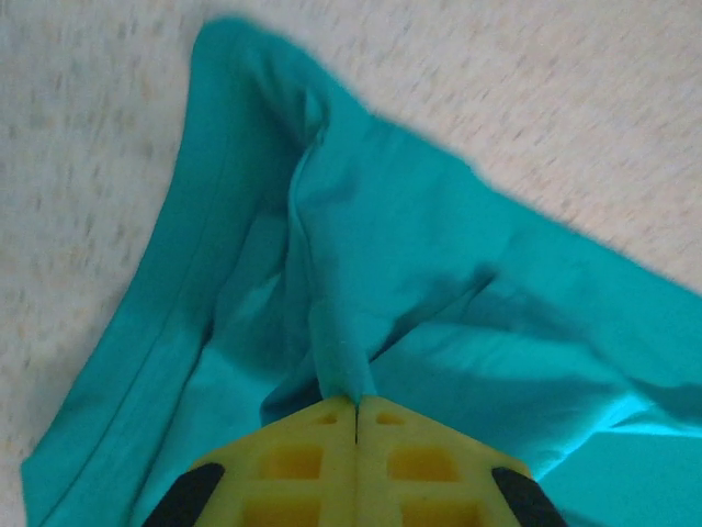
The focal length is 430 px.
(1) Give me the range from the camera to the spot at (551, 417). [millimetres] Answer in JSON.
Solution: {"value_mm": 207}
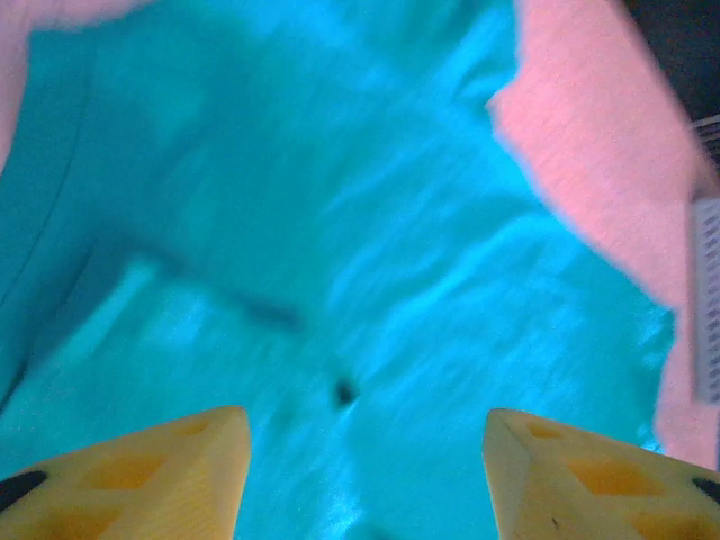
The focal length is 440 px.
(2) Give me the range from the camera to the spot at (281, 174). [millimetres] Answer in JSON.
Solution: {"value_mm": 202}
